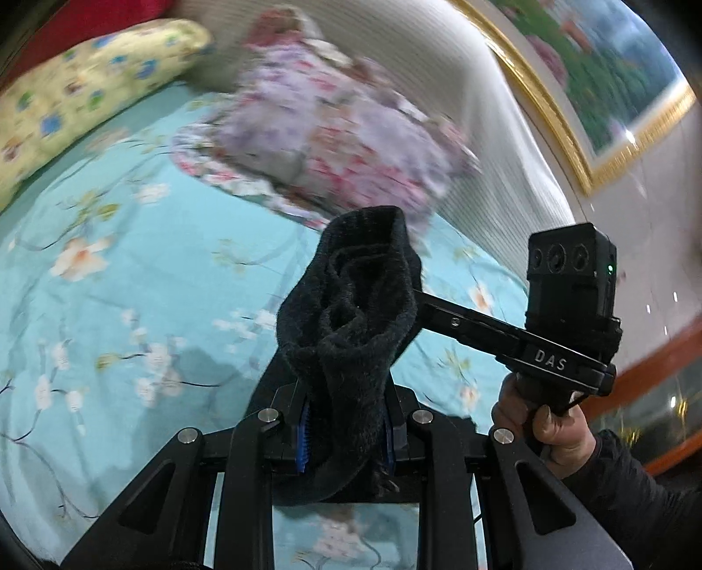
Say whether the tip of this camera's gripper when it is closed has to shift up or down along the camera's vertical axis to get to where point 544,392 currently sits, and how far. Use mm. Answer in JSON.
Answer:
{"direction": "down", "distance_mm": 32}

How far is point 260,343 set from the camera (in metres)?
0.265

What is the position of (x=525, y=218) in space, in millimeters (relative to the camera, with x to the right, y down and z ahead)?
(464, -196, 561)

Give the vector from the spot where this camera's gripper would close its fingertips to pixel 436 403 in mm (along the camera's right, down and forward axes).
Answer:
(138, 128, 235)

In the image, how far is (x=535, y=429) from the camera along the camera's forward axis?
13.5 centimetres

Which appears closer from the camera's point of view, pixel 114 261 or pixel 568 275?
pixel 568 275

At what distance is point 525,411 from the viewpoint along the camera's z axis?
0.144 meters

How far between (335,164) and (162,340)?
0.300 m

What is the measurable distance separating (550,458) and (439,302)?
175mm

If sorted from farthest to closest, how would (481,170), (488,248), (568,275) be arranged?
(488,248) > (481,170) > (568,275)

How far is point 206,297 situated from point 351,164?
0.254m

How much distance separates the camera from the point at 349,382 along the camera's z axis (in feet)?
0.225

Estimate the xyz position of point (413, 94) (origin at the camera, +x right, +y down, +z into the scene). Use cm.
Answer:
(11.0, -31.9, 33.5)

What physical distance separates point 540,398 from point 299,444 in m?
0.167

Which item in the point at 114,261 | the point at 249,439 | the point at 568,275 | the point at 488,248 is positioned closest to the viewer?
the point at 249,439

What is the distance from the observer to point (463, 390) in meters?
0.409

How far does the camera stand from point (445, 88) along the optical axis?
321mm

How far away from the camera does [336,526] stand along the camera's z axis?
205mm

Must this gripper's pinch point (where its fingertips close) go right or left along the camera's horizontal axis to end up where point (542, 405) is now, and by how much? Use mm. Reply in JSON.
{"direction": "right", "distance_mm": 137}

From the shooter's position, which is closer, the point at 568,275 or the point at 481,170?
the point at 568,275

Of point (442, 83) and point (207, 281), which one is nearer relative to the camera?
point (207, 281)

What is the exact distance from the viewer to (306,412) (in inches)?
3.19

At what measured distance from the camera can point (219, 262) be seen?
27.2 cm

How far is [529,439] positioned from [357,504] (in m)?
0.193

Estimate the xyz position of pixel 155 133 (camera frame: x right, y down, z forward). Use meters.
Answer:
(-0.271, -0.232, 0.264)

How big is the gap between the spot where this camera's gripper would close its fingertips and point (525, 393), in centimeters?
13.1
